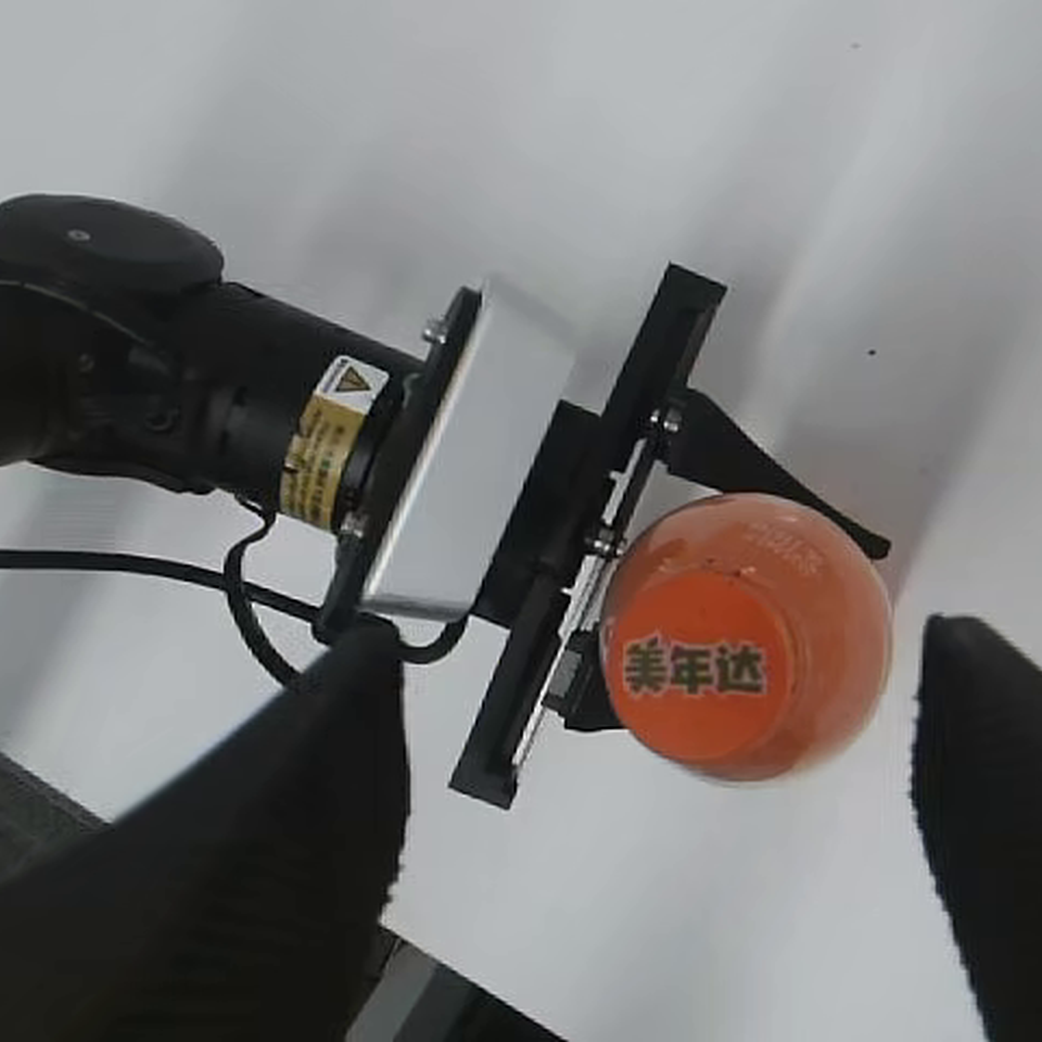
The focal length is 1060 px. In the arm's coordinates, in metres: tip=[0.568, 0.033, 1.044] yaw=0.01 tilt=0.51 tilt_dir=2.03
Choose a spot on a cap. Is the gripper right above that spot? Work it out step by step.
Cap: pixel (708, 663)
Spot straight below the gripper: (725, 655)
Gap right in the image ≈ -0.002 m
Gap up in the image ≈ -0.001 m
Image right, in the arm's axes = (cos(yaw), sin(yaw)) = (cos(0.01), sin(0.01)) = (1.000, 0.010)
Image up, in the arm's axes = (-sin(yaw), cos(yaw)) = (-0.010, 1.000)
Move = gap right × image right + gap up × image up = -0.002 × (1.000, 0.010) + (-0.001) × (-0.010, 1.000) = (-0.002, -0.001) m
New position = tip + move = (0.568, 0.033) + (-0.002, -0.001) = (0.566, 0.032) m
Distance to move = √((-0.002)² + (-0.001)²) = 0.002 m
Lined up (within 0.02 m)? 0.002 < 0.02, so yes
